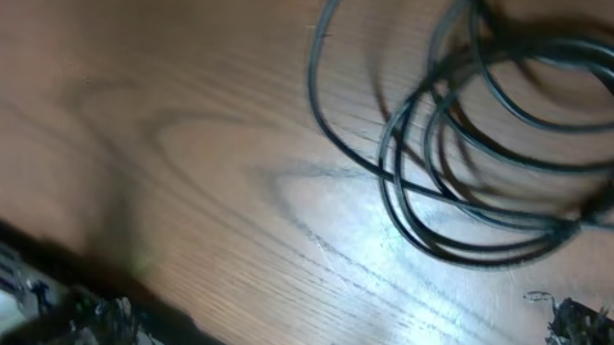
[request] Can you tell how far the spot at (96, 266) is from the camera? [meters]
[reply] around 0.414 m
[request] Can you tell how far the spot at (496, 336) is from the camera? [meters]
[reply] around 0.250 m
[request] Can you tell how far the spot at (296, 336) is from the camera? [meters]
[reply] around 0.323 m
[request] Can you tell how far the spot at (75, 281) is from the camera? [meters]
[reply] around 0.409 m
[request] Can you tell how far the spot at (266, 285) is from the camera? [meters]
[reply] around 0.324 m
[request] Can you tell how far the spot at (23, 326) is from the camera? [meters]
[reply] around 0.396 m
